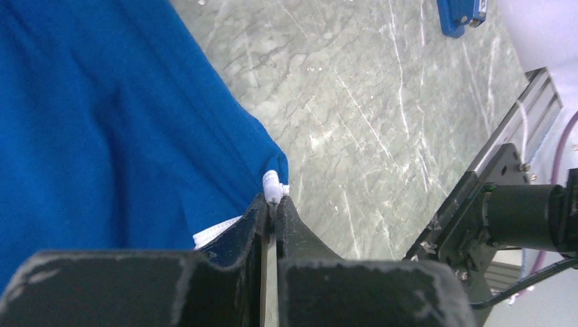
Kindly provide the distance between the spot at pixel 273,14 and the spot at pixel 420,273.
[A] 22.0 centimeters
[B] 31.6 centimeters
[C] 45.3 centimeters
A
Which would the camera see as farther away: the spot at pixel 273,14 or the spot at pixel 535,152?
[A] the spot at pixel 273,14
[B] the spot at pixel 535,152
B
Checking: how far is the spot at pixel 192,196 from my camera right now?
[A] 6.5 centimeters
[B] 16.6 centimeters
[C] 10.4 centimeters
B
